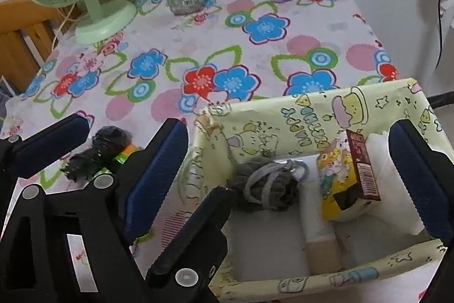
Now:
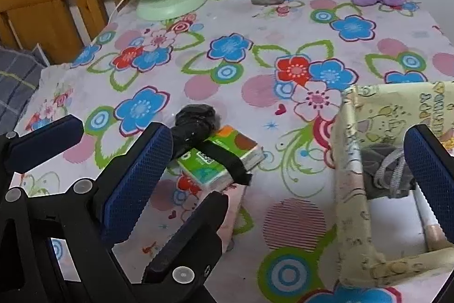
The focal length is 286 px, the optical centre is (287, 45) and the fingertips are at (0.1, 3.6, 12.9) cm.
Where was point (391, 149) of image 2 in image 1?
[263, 164]
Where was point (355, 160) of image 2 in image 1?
[189, 185]
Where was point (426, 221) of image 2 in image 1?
[305, 238]
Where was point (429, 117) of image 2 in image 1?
[304, 130]
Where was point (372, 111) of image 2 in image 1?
[236, 128]
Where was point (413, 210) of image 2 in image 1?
[294, 225]
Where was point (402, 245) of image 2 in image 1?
[274, 263]
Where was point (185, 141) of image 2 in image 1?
[92, 162]
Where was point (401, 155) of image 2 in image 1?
[272, 170]
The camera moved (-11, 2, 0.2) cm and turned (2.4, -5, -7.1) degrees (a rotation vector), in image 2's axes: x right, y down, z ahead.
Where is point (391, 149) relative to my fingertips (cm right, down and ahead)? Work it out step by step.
Match in image 1: (263, 164)
Lens distortion: too large to triangulate
Depth by eye ~ 23.9 cm
Right of the camera ~ 9.6 cm
Down from the camera ~ 9.6 cm
From the fingertips = (right, down, depth) - fingertips = (9.6, 9.6, 23.9) - (0.1, 3.6, 12.9) = (9.5, 6.0, 11.0) cm
Between the fingers? no
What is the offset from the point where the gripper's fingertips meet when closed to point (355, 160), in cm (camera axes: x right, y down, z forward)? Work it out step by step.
Match in image 1: (189, 185)
Lens distortion: too large to triangulate
Depth by eye ~ 17.5 cm
Right of the camera ~ 4.5 cm
Down from the camera ~ 7.6 cm
From the fingertips = (right, down, depth) - fingertips = (4.5, 7.6, 17.5) - (0.1, 3.6, 12.9) = (4.4, 4.0, 4.6) cm
Between the fingers? no
